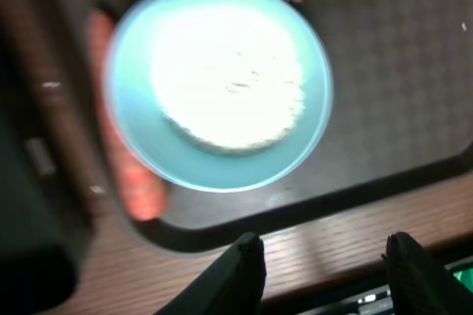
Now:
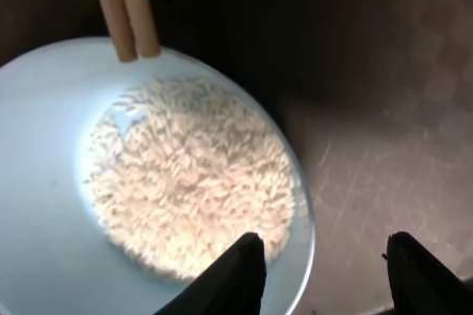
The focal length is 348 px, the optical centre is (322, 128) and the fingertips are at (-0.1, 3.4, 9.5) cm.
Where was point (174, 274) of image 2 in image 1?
[212, 143]
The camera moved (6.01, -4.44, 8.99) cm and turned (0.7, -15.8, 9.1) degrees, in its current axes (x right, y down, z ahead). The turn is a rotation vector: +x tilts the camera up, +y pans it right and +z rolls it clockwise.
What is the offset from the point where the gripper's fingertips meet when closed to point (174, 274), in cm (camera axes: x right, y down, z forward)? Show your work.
Same point in image 1: (212, 143)
Lens distortion: small
Corrected for the turn = (212, 143) rotated by (-0.7, 15.8, -9.1) degrees = (315, 156)
Parallax in x = 315 - 174 = 141 px
Pixels from centre = 315 - 322 = -7 px
Depth = (focal length · move right - pixels from centre · move ahead) / parallax = (348 · 6.01 - (-7) · 8.99) / 141 = (2091.48 - (-62.93)) / 141 = 2154.41 / 141 = 15.3 cm
Right of the camera = (x - centre x) · depth / focal length = (174 - 322) · 15.3 / 348 = -6.5 cm
Down from the camera = (y - centre y) · depth / focal length = (274 - 128) · 15.3 / 348 = 6.4 cm
From the fingertips = (right, down, depth) - fingertips = (-6.5, 6.4, 15.3) - (-0.1, 3.4, 9.5) = (-6.4, 3.0, 5.8) cm
If I closed now, would that point be between the fingertips? no
